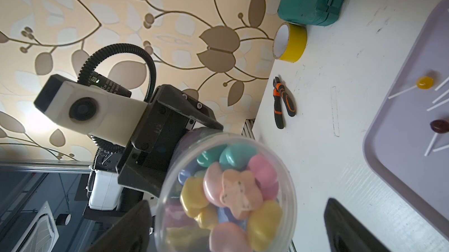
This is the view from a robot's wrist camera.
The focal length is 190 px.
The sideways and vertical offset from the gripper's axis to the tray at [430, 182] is 0.22 m right and 0.08 m down.
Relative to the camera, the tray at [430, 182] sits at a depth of 0.21 m.
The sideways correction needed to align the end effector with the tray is 0.22 m right.
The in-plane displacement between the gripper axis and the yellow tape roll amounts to 0.13 m right and 0.02 m up.
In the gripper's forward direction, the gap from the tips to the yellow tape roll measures 0.41 m.
